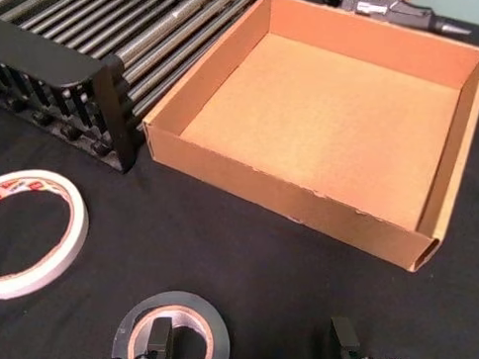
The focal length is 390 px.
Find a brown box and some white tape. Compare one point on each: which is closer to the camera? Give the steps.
Brown box: pixel (327, 115), depth ≈ 32.3 cm
White tape: pixel (16, 285), depth ≈ 22.9 cm
Compare the depths: 22.9 < 32.3
Closer: white tape
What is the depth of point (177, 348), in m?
0.216
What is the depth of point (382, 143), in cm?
30.4
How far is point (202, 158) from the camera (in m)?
0.264
